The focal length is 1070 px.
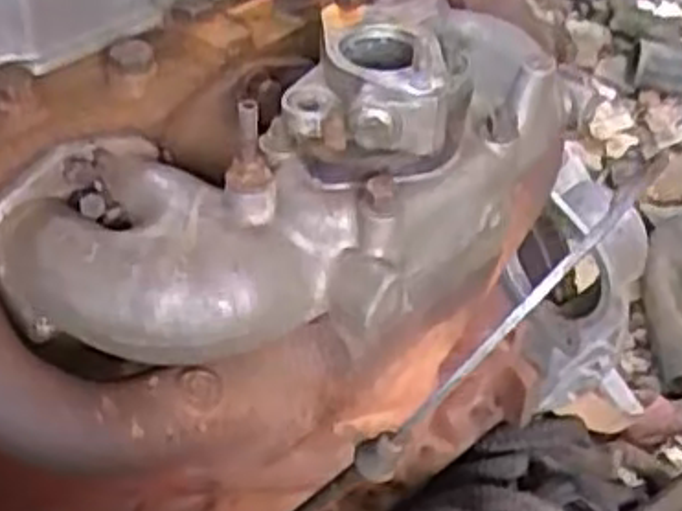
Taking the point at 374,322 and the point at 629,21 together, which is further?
the point at 629,21

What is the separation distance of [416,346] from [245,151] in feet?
0.49

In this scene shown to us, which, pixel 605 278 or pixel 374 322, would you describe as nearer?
pixel 374 322

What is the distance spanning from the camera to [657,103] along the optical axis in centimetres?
161.1

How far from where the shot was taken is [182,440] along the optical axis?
0.49m

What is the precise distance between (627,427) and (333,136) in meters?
0.80

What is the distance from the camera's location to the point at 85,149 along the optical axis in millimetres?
478

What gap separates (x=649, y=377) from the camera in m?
1.25

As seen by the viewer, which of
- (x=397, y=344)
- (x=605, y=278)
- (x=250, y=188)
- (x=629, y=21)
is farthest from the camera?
(x=629, y=21)

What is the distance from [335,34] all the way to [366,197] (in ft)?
0.27

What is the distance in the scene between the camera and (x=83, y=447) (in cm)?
46.6

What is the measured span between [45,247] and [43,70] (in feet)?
0.33

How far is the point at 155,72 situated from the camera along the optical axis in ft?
1.65

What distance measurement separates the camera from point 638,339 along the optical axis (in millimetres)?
1291

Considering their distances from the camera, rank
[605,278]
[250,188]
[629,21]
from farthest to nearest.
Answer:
[629,21] > [605,278] > [250,188]

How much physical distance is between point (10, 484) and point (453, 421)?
400 millimetres

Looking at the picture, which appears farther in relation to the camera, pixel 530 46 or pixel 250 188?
pixel 530 46

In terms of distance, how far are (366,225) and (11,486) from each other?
0.29 m

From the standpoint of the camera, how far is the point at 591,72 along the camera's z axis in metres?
1.68

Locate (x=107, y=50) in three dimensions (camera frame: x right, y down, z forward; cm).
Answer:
(-11.1, -9.8, 50.1)

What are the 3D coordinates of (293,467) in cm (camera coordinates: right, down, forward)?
(-3.4, 15.0, 75.3)

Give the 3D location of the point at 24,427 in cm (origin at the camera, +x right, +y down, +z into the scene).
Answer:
(-13.8, 7.5, 45.9)

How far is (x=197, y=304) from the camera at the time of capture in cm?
42.9
